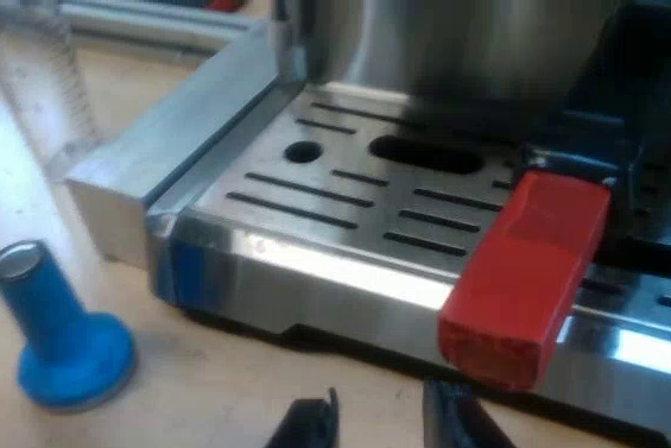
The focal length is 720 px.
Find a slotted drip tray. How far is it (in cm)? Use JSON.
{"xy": [343, 178], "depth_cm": 33.0}
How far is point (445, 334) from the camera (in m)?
0.14
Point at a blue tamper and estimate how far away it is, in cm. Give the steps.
Location: (64, 339)
Edges: (43, 242), (88, 406)
Apparent span = sqrt((88 - 43)**2 + (406 - 242)**2) = 170 px
Real span ~ 7.3 cm
Depth = focal length * real span / apparent span = 720 * 7.3 / 170 = 30.9 cm
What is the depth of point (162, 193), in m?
0.35
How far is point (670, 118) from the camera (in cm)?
32.1
